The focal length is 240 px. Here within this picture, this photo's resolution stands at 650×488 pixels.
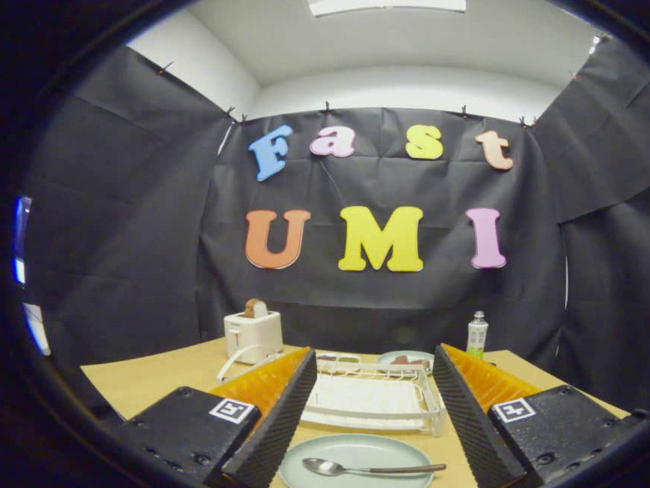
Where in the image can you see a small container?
[339, 361]

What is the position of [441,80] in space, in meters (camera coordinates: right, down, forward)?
(0.738, -1.410, 1.210)

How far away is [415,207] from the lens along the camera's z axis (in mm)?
995

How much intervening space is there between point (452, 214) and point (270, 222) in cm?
83.0

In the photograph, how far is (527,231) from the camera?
2.681ft

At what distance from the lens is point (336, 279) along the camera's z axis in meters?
0.994

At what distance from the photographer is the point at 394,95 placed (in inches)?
49.50

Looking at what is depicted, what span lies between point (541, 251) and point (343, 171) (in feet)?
3.380

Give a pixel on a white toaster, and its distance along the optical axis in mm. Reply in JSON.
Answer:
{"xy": [253, 334], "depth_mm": 643}

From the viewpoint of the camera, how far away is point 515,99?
0.988 m

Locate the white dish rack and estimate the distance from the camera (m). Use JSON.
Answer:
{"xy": [371, 400], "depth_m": 0.412}

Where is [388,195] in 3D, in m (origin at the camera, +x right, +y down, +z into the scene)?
(0.275, -0.247, 1.029)

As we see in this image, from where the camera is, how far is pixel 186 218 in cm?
108.4

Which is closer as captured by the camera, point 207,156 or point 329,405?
point 329,405

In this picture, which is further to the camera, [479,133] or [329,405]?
[479,133]

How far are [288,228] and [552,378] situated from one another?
3.841ft

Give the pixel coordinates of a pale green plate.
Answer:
(355, 480)

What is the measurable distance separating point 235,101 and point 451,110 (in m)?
1.573

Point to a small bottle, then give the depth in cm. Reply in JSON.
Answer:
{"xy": [476, 334], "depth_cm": 54.5}

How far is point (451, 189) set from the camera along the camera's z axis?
0.981 m

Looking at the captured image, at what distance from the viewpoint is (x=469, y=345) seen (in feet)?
1.849

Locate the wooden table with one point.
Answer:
[144,380]
